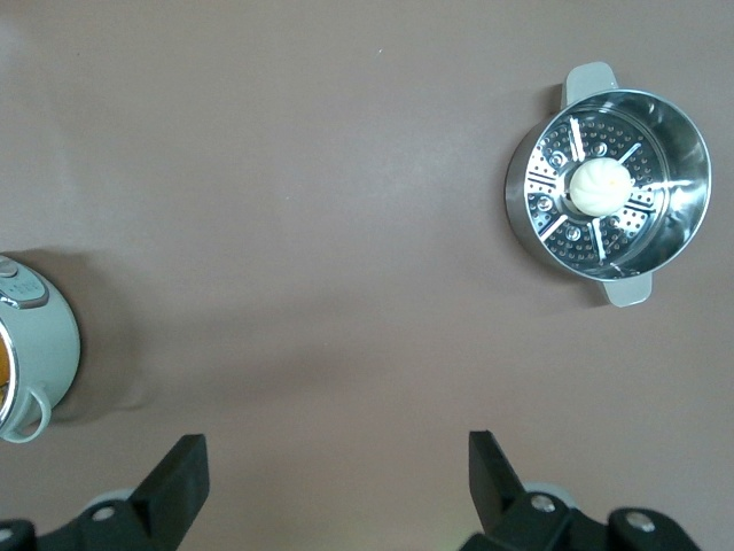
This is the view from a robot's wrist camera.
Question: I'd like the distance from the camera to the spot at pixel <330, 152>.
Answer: around 61.4 centimeters

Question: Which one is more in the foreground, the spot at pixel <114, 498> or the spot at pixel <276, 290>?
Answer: the spot at pixel <114, 498>

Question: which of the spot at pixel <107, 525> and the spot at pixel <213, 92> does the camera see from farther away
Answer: the spot at pixel <213, 92>

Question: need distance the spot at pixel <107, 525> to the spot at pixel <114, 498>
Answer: around 1.5 centimeters

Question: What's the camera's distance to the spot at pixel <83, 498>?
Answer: around 66.5 centimeters

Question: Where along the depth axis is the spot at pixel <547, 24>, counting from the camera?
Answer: around 59.9 centimeters

